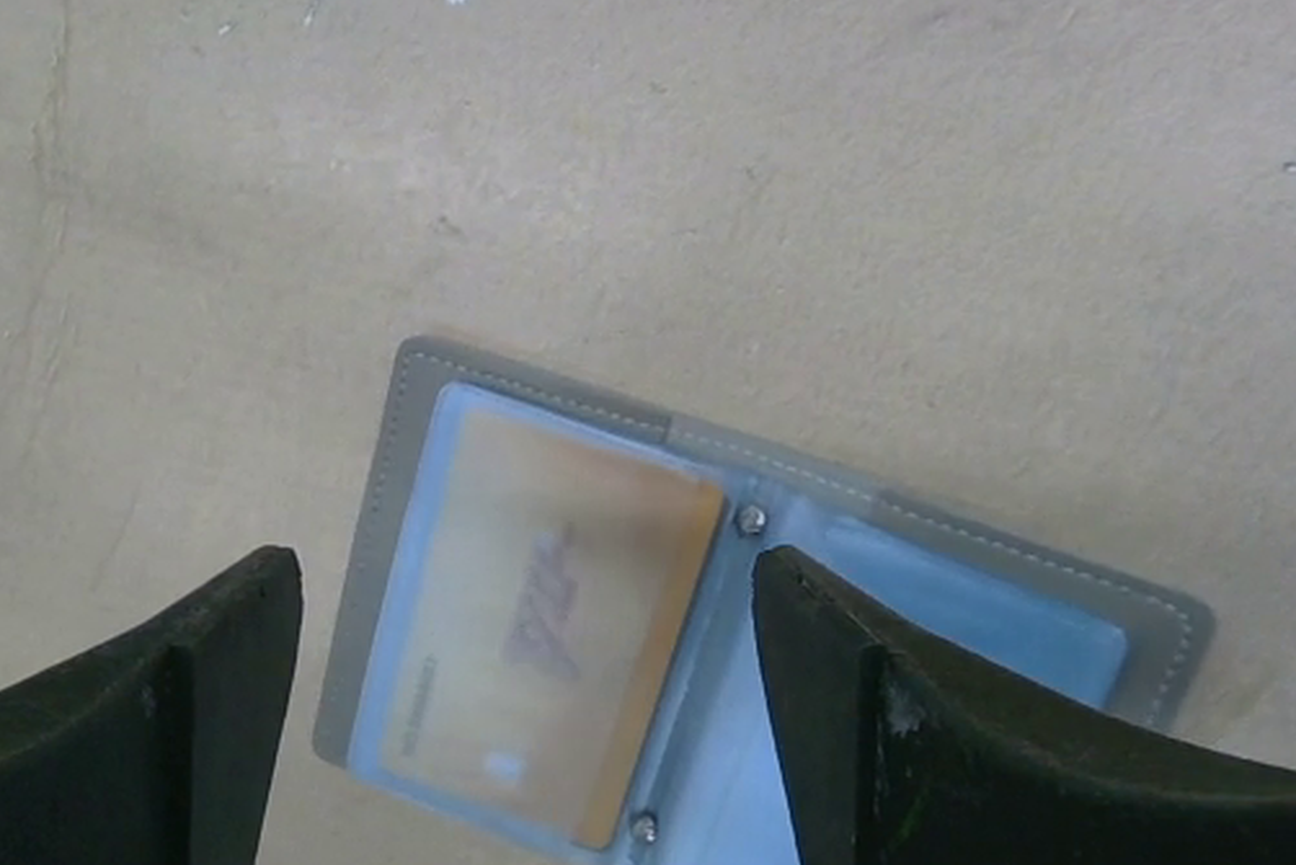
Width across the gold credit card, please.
About 0.054 m.

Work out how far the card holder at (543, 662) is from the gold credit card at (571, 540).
About 0.027 m.

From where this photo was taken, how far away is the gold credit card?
About 0.206 m.

